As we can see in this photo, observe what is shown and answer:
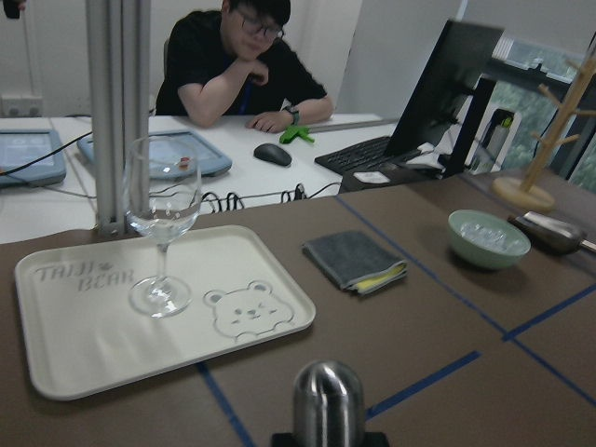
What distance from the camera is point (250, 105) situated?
1.19 m

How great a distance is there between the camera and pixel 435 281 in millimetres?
552

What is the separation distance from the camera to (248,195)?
891 millimetres

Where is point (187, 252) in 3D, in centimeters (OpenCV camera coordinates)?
(-13.7, 3.3, 53.5)

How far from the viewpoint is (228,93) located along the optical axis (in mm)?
1088

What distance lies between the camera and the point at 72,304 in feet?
1.45

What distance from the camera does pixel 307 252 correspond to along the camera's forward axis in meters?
0.57

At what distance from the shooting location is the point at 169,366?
15.71 inches

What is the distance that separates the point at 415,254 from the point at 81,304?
0.42 meters

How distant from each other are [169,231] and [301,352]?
17.7 cm

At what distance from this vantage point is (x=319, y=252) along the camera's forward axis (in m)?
0.57

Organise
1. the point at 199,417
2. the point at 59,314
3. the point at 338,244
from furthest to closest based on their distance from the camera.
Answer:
the point at 338,244
the point at 59,314
the point at 199,417

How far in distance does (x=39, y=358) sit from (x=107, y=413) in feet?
0.28

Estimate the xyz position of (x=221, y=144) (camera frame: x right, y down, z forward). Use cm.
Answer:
(-18.1, -19.0, 101.5)

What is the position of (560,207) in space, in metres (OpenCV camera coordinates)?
(0.544, -0.039, 0.900)

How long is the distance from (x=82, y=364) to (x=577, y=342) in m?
0.53

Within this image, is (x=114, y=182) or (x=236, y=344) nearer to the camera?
(x=236, y=344)

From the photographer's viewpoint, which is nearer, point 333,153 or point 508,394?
point 508,394

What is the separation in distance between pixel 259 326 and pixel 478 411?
22.8 cm

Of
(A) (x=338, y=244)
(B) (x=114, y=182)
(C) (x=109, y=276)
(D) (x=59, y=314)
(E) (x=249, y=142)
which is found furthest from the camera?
(E) (x=249, y=142)

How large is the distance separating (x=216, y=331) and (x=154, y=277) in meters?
0.10

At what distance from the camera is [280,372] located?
41.4 centimetres

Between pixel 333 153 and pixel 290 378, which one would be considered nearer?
pixel 290 378
